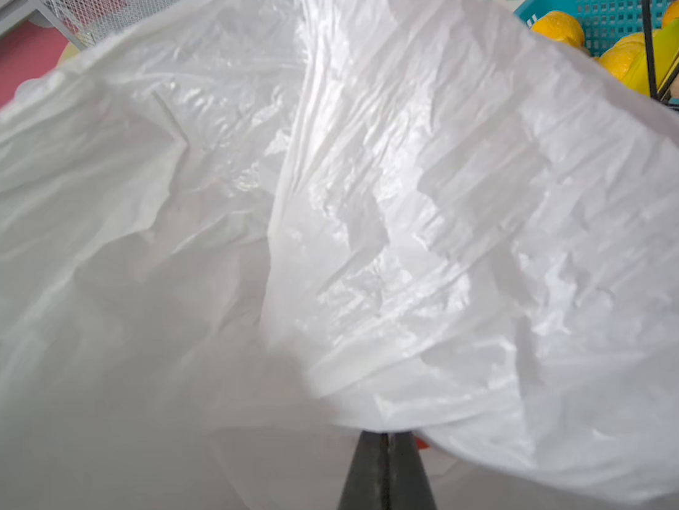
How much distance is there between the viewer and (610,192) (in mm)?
64

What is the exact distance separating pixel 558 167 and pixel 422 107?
0.087ft

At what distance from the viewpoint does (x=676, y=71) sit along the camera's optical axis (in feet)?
0.69

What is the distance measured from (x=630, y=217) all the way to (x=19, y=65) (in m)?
0.72

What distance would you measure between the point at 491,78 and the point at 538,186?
0.02m

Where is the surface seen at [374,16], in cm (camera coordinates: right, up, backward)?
(0.7, 4.3, -7.6)

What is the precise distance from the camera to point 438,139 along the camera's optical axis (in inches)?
2.89

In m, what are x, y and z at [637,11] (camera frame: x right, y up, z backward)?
(0.334, 0.256, -0.407)

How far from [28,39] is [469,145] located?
68.5cm

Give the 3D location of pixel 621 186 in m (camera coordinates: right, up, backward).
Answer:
(0.047, 0.011, -0.063)

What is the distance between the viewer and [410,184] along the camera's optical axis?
0.08 metres

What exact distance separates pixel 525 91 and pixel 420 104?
1.9cm

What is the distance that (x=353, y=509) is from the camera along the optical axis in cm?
7.1

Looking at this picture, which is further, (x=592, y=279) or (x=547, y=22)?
(x=547, y=22)

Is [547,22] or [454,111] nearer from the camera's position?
[454,111]

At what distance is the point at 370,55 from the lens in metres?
0.08

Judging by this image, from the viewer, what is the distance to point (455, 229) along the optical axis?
0.240 ft

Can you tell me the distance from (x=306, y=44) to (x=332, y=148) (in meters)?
0.02

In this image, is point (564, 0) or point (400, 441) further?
point (564, 0)

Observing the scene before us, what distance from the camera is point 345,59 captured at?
0.265 feet

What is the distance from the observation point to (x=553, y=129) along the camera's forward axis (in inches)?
2.65
